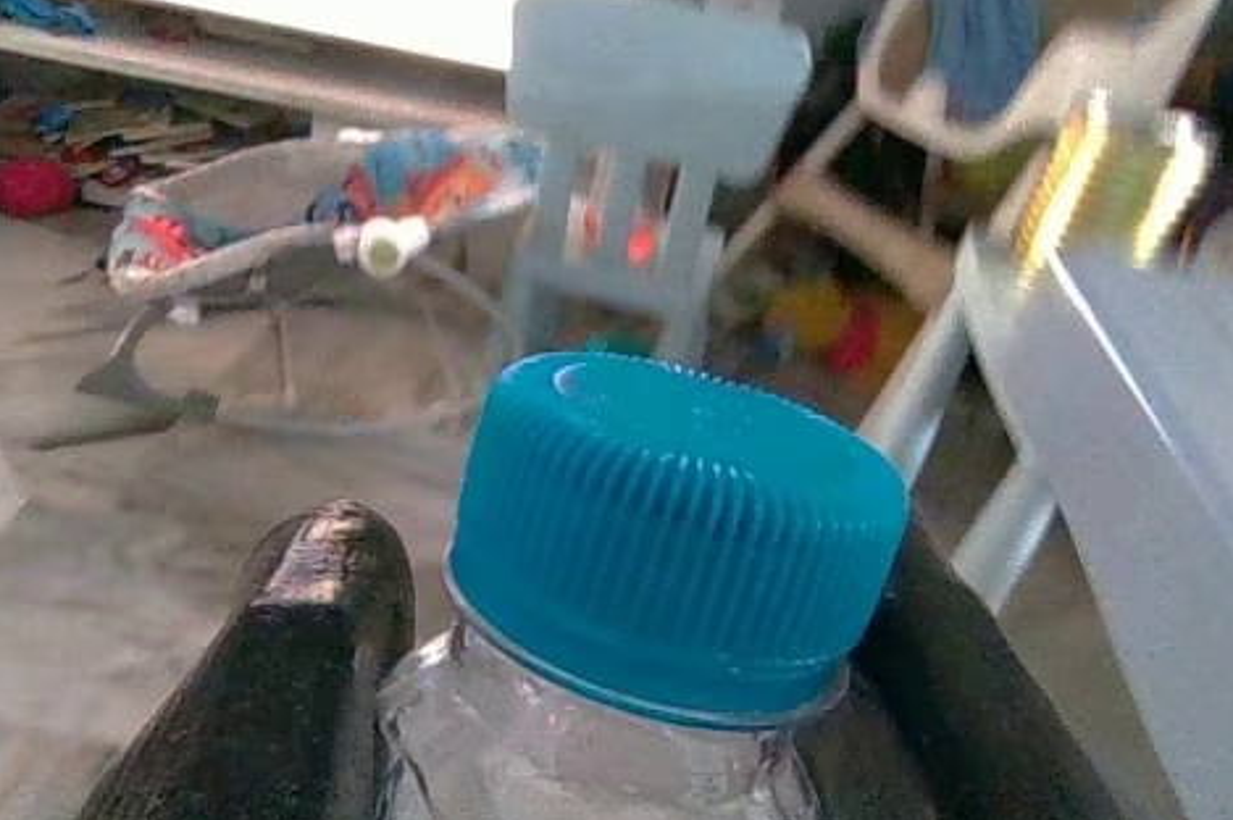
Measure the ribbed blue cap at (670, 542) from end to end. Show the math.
True size ≈ 2.8 cm
Edge pixels: (466, 483), (875, 603)
Size in pixels = √((875 - 466)² + (603 - 483)²) = 426 px
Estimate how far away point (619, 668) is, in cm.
6.6
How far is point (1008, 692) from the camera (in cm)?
6.6
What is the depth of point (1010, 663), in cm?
6.9
